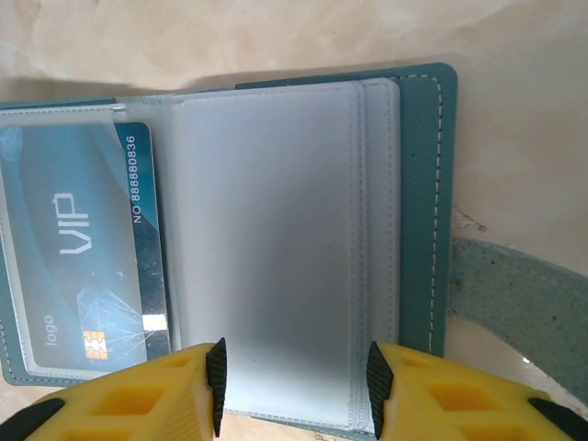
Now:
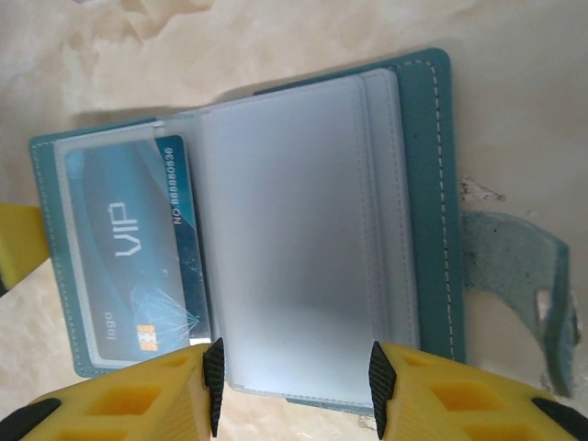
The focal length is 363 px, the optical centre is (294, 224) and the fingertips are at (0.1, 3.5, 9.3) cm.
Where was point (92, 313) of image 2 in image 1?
[28, 316]
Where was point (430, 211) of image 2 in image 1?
[421, 236]
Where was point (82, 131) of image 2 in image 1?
[20, 105]
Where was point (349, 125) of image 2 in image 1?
[343, 135]
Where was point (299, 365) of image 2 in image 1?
[270, 384]
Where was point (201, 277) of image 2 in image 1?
[162, 283]
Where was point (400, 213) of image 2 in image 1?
[390, 236]
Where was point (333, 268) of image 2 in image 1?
[313, 287]
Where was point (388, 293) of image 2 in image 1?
[370, 316]
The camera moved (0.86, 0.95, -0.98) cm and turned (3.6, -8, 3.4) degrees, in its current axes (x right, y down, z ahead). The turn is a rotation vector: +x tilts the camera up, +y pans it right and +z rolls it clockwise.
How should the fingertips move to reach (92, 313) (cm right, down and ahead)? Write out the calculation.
Same point in image 1: (28, 316)
Lens distortion: small
With the camera's turn undone = (28, 316) rotated by (-3.6, 8, -3.4) degrees = (101, 345)
Disparity in y = 345 - 313 = 32 px
Pixels from centre = 345 - 224 = 121 px
Depth = (focal length × move down - pixels from centre × move ahead) / disparity = (363 × 0.95 - 121 × (-0.98)) / 32 = (344.85 - (-118.58)) / 32 = 463.43 / 32 = 14.5 cm
Right of the camera = (x - centre x) × depth / focal length = (92 - 294) × 14.5 / 363 = -8.1 cm
Down from the camera = (y - centre y) × depth / focal length = (313 - 224) × 14.5 / 363 = 3.6 cm
Offset = (right, down, depth) - fingertips = (-8.1, 3.6, 14.5) - (0.1, 3.5, 9.3) = (-8.2, 0.1, 5.2) cm
If I closed now, would that point be between the fingertips? no
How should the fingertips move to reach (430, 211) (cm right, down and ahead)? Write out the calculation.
Same point in image 1: (421, 236)
Lens distortion: small
With the camera's turn undone = (421, 236) rotated by (-3.6, 8, -3.4) degrees = (483, 251)
Disparity in x = 483 - 430 = 53 px
Pixels from centre = 483 - 294 = 189 px
Depth = (focal length × move right - pixels from centre × move ahead) / disparity = (363 × 0.86 - 189 × (-0.98)) / 53 = (312.18 - (-185.22)) / 53 = 497.4 / 53 = 9.4 cm
Right of the camera = (x - centre x) × depth / focal length = (430 - 294) × 9.4 / 363 = 3.5 cm
Down from the camera = (y - centre y) × depth / focal length = (211 - 224) × 9.4 / 363 = -0.3 cm
Offset = (right, down, depth) - fingertips = (3.5, -0.3, 9.4) - (0.1, 3.5, 9.3) = (3.4, -3.8, 0.1) cm
If I closed now, would that point be between the fingertips? no
